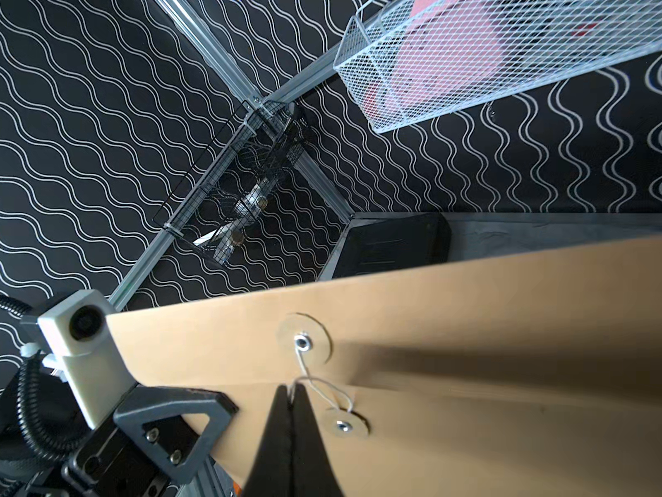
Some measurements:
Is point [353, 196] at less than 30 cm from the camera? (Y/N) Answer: N
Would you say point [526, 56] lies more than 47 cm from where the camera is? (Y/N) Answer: N
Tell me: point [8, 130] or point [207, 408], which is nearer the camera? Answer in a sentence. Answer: That's point [207, 408].
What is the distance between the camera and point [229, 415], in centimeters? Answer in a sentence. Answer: I'd estimate 14.9 cm.
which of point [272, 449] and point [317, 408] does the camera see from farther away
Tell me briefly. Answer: Looks like point [317, 408].
